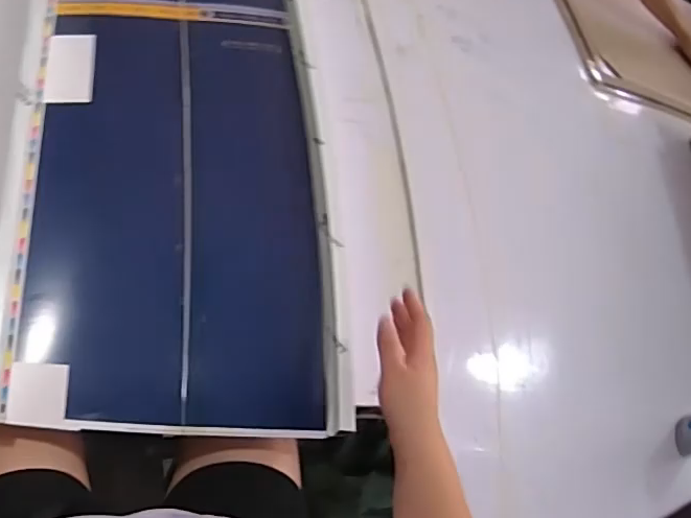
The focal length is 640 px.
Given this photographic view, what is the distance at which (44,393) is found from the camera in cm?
60.7

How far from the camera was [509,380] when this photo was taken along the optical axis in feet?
2.687

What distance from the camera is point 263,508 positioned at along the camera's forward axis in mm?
1180

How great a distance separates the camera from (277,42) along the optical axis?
3.022ft

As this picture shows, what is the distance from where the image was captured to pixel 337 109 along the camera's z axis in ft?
2.906
